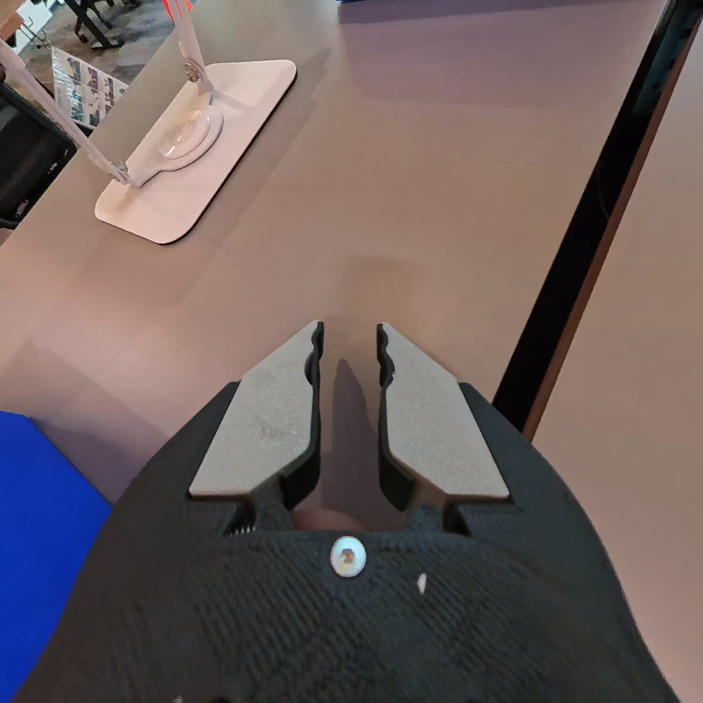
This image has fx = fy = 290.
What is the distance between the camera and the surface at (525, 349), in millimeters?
Roughly 146 millimeters.
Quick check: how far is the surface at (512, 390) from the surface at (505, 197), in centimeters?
Roughly 11.5 centimeters.
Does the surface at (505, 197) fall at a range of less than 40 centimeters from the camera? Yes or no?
Yes.
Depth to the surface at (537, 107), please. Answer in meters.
Roughly 0.187 meters.
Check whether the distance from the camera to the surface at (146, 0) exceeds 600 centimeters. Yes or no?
No.
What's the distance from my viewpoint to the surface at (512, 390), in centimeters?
Roughly 14.2 centimeters.
